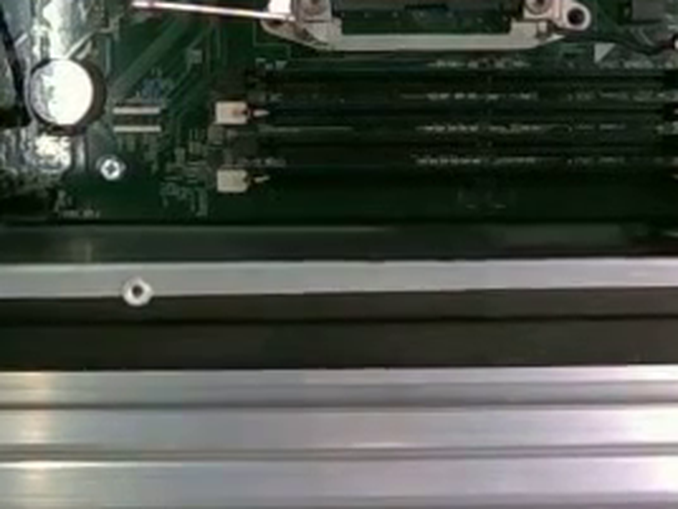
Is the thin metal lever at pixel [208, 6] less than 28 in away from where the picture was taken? yes
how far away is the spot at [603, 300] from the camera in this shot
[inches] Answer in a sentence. The estimated depth of the spot at [603, 300] from the camera is 6.7 in.
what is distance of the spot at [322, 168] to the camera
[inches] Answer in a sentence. The range from the camera to the spot at [322, 168] is 12.4 in.
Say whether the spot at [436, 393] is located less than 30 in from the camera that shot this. yes
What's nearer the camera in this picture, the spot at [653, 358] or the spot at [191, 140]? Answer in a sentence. Of the spot at [653, 358] and the spot at [191, 140], nearest the camera position is the spot at [653, 358].
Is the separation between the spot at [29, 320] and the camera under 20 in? yes
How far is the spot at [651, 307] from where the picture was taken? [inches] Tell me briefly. The spot at [651, 307] is at a depth of 6.7 in.
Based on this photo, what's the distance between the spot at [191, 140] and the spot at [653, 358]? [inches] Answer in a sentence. The distance from the spot at [191, 140] to the spot at [653, 358] is 7.3 in.
